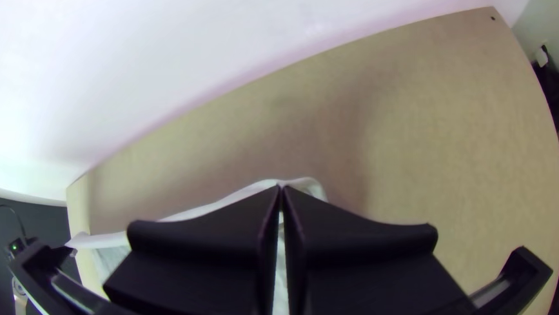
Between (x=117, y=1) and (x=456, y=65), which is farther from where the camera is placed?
(x=456, y=65)

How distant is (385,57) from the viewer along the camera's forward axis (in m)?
0.18

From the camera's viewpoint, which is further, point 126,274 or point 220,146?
point 220,146

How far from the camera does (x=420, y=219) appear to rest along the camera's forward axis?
16.0 cm

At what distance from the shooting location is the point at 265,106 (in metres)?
0.23

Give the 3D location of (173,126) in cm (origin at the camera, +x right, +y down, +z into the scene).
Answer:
(-14.8, -4.1, 28.1)

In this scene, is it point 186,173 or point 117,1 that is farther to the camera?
point 186,173

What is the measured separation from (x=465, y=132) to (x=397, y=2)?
152 mm

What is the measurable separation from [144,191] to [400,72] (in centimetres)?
37.1

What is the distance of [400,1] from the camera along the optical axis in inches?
6.58

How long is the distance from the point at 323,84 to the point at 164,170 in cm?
23.4

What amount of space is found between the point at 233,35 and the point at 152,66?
9.6cm

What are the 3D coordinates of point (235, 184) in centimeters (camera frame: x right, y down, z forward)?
(-4.6, 2.9, 23.1)

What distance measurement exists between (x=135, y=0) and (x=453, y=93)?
0.29 meters

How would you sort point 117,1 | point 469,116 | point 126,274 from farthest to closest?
1. point 469,116
2. point 117,1
3. point 126,274

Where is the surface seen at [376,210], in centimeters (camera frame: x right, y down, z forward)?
(8.3, 4.8, 17.6)

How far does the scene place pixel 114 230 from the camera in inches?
12.94

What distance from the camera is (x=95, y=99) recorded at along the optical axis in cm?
20.6

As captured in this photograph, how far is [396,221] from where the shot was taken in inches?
6.61

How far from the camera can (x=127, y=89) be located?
215 mm

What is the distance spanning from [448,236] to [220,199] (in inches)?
9.22

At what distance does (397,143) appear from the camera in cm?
17.4

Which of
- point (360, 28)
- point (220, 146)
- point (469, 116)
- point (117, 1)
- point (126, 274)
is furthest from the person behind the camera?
point (220, 146)
